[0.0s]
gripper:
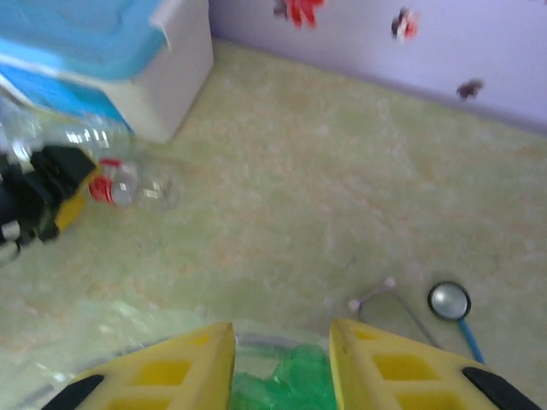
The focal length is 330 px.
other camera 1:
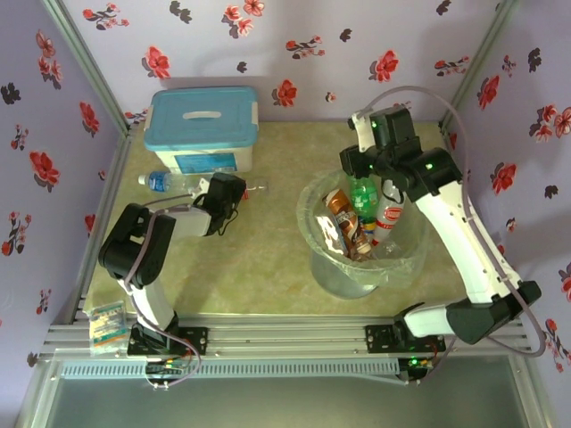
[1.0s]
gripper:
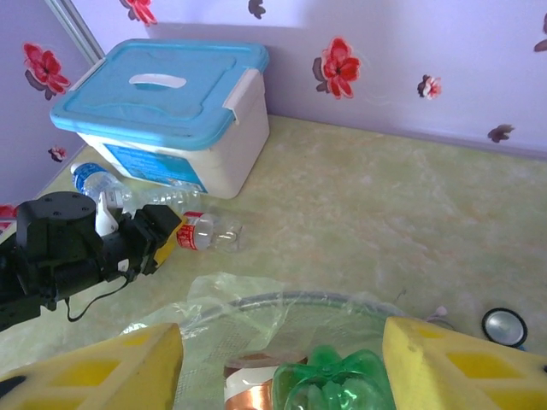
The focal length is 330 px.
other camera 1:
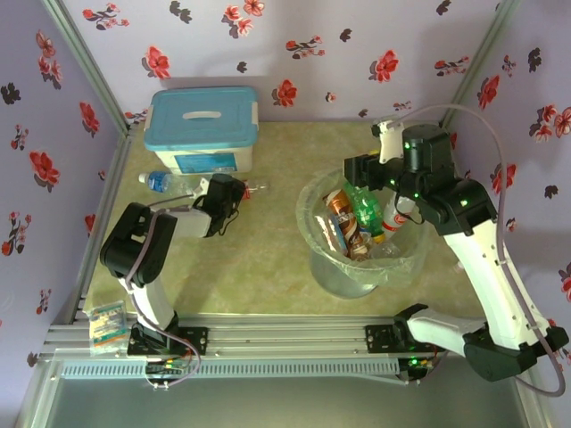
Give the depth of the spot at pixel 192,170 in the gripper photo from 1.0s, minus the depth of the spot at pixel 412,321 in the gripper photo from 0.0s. 0.149 metres
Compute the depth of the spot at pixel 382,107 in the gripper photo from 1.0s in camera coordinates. approx. 0.613 metres
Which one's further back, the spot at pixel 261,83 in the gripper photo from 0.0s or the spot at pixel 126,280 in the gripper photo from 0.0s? the spot at pixel 261,83 in the gripper photo from 0.0s
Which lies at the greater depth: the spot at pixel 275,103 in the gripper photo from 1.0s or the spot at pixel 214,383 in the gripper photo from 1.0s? the spot at pixel 275,103 in the gripper photo from 1.0s
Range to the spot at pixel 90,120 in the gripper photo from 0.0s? approx. 0.499 metres
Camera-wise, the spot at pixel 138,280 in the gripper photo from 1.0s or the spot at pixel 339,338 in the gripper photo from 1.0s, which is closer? the spot at pixel 339,338 in the gripper photo from 1.0s
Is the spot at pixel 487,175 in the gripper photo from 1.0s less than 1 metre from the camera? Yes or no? yes
